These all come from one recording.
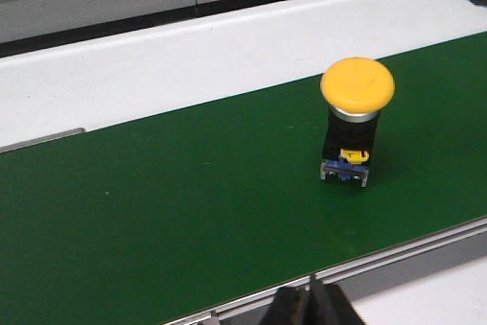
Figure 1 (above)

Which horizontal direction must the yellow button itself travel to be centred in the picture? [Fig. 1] left
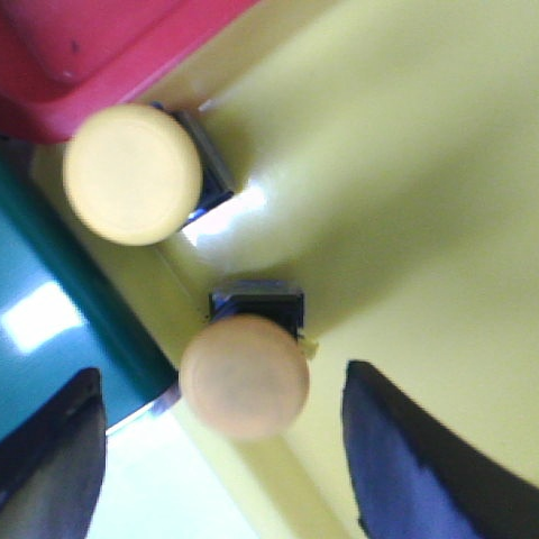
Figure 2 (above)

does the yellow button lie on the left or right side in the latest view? left
